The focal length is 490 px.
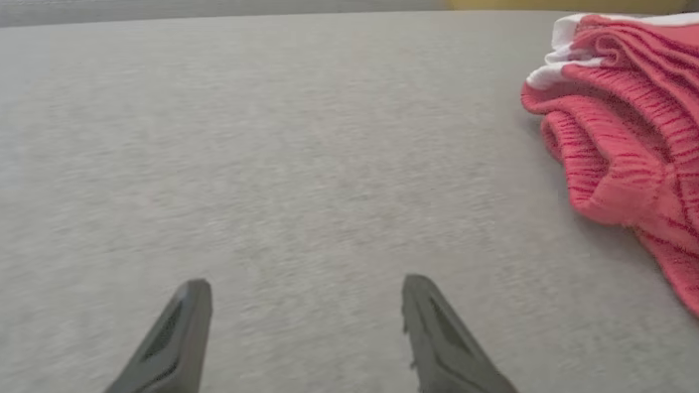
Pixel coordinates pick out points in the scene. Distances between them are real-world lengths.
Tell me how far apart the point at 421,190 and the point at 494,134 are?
60mm

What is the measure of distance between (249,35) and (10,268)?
0.199 metres

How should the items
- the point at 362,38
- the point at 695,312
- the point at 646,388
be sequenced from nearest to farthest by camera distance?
the point at 646,388, the point at 695,312, the point at 362,38

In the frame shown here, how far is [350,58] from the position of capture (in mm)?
275

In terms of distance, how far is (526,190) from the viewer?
0.656 ft

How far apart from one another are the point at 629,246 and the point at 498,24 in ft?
0.748

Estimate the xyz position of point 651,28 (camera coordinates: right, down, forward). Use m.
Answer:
(0.116, -0.065, 0.203)

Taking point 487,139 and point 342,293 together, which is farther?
point 487,139

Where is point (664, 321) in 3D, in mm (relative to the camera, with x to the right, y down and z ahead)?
(102, 41, 162)

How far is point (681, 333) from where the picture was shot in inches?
6.25

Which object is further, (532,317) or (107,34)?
(107,34)

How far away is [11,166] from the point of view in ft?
0.536

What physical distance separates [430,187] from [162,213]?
0.324 ft

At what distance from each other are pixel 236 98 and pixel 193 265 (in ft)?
0.331

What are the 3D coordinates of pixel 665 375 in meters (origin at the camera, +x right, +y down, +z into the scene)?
(0.094, 0.053, 0.146)

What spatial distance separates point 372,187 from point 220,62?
118 millimetres

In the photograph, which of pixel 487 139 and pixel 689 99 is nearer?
pixel 689 99

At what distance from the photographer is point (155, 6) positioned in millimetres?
450

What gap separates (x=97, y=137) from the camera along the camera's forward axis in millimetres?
184

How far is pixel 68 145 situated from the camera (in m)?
0.177

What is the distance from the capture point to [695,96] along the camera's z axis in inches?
7.05

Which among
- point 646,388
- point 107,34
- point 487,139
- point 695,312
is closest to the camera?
point 646,388

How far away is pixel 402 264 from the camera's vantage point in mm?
158
